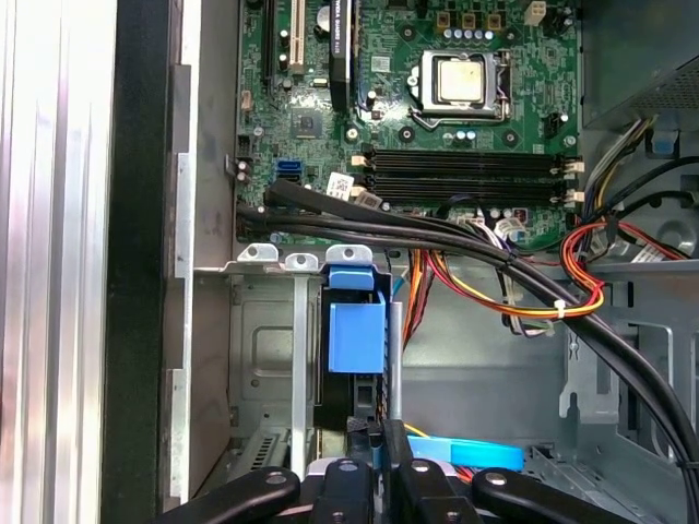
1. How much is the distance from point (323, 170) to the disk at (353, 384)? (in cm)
17.9 centimetres
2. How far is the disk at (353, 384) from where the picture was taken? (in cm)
16.7 centimetres
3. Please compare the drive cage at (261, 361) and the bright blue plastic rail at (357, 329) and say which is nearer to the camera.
The bright blue plastic rail
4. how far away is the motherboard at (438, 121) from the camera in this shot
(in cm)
30.6 centimetres
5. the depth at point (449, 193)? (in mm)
298 millimetres
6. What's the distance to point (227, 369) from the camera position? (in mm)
302 millimetres
